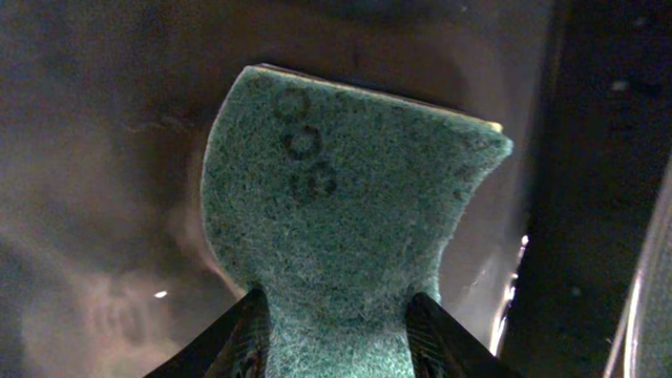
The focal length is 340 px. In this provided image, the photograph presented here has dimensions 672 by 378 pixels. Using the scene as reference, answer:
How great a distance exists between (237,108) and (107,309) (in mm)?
70

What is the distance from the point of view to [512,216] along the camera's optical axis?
11.6 centimetres

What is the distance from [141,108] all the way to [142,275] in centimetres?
4.8

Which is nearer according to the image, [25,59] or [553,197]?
[25,59]

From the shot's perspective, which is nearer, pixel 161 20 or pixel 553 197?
pixel 161 20

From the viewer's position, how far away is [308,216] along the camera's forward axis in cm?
9.4

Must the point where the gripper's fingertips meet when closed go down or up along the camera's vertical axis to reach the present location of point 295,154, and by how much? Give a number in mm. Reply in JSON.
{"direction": "up", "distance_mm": 43}

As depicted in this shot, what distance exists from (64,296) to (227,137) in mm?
65

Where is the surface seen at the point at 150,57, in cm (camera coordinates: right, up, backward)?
(-4.8, 3.4, -8.7)

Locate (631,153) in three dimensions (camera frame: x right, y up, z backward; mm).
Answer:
(76, 9, -87)

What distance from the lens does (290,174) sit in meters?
0.09

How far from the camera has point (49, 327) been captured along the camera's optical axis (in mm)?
97

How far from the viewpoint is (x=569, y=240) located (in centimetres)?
10.1

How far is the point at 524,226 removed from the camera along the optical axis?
4.56 inches

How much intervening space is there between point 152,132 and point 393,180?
0.218 feet

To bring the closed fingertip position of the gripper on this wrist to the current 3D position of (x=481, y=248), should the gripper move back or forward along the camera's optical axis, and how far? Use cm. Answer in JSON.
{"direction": "forward", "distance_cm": 2.3}

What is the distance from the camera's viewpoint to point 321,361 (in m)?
0.10

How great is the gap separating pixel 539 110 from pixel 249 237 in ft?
0.33

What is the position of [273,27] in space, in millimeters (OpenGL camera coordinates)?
(-17, 44, -92)

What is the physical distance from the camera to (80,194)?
9.1 centimetres

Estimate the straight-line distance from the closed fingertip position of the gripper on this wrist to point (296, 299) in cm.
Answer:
1.1

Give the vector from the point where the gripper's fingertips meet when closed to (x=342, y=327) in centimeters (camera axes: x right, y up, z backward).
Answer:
(0.2, -0.6, -0.3)

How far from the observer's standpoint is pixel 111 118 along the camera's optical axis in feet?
0.29

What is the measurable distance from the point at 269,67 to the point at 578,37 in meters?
0.09
